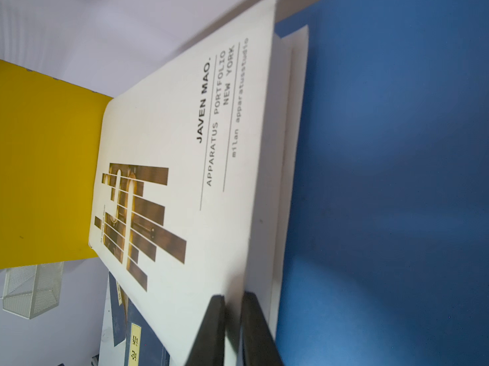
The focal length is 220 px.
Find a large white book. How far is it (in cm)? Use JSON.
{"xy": [193, 187], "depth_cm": 12.3}
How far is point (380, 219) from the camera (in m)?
0.089
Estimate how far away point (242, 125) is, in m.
0.099
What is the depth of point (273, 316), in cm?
10.9
